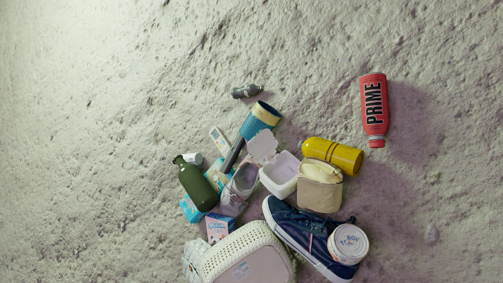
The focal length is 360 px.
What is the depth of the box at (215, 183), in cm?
115.6
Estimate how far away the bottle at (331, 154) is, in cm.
91.6
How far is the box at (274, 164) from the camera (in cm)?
96.8
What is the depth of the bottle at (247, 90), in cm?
109.9
